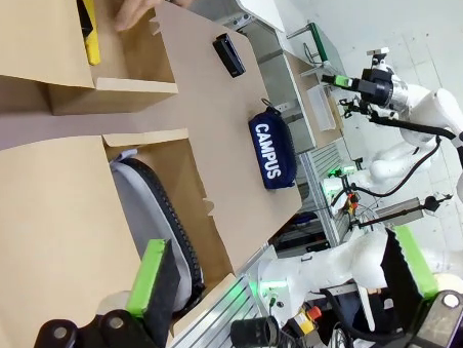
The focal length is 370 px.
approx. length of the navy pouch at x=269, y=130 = 21.3 centimeters
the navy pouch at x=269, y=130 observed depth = 102.2 centimeters
